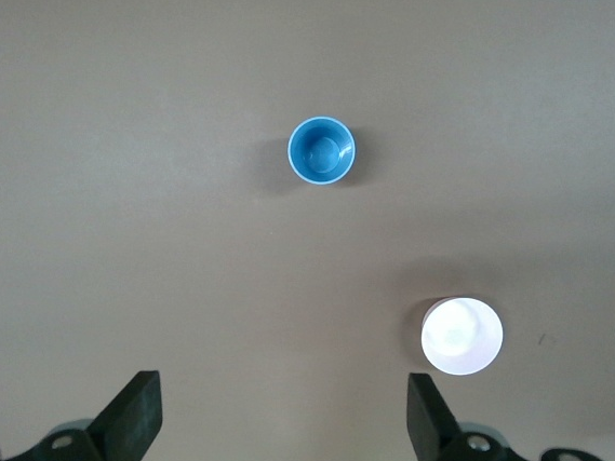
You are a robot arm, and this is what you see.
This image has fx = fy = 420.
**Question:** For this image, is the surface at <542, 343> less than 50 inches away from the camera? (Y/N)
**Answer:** Y.

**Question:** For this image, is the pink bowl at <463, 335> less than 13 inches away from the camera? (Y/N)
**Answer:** N.

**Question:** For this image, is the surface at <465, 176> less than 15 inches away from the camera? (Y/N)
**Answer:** N.

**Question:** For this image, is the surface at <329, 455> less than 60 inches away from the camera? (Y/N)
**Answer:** Y.

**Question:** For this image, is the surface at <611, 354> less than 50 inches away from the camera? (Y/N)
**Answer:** Y.

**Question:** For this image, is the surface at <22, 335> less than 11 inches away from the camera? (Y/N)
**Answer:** N.

